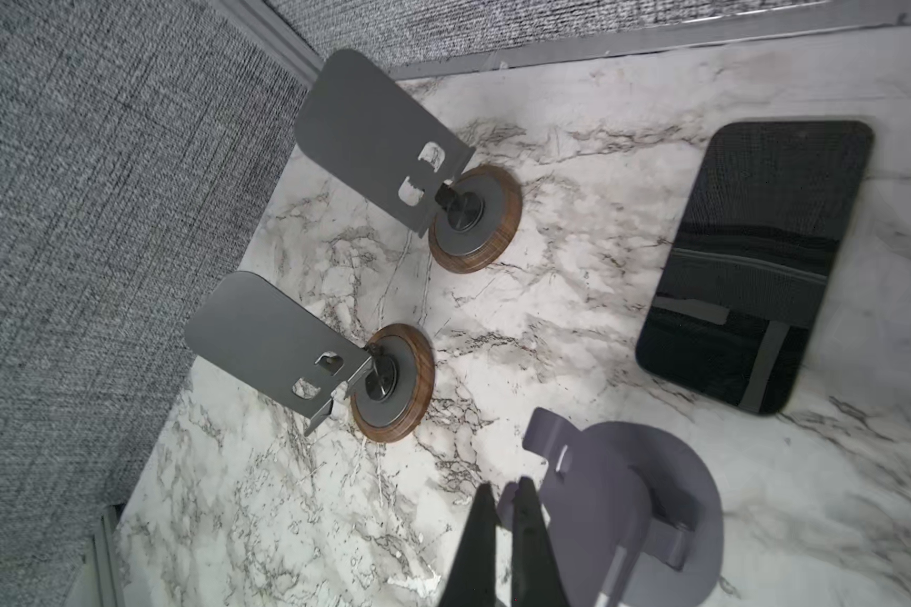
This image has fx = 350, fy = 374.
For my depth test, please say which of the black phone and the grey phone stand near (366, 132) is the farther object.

grey phone stand

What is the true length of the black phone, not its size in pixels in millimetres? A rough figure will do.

147

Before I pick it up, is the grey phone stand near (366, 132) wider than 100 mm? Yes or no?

No.

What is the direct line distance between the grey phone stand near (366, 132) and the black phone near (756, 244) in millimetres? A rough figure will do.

236

